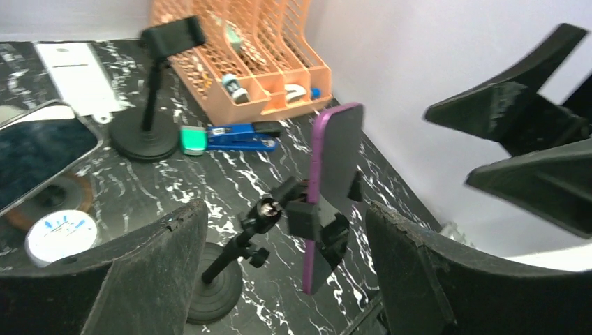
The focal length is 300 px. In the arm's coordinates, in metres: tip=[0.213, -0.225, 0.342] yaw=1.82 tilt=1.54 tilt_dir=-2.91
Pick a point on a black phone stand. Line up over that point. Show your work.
Black phone stand: at (144, 129)
Where the gripper would land: (173, 326)
Gap right in the picture ≈ -0.114 m
Gap up in the picture ≈ 0.283 m
Picture right, in the arm's axes = (cos(yaw), sin(yaw)) = (cos(1.82), sin(1.82)) = (-0.247, 0.969)
Picture up, in the arm's axes = (-sin(yaw), cos(yaw)) = (-0.969, -0.247)
Move = gap right × picture right + gap up × picture up = -0.114 × (-0.247, 0.969) + 0.283 × (-0.969, -0.247) = (-0.246, -0.180) m
Goal = tip + move = (0.213, -0.225) + (-0.246, -0.180) = (-0.033, -0.405) m
Distance to move = √((-0.246)² + (-0.180)²) = 0.305 m
Lined up to begin with (within 0.02 m)? 0.305 ≥ 0.02, so no
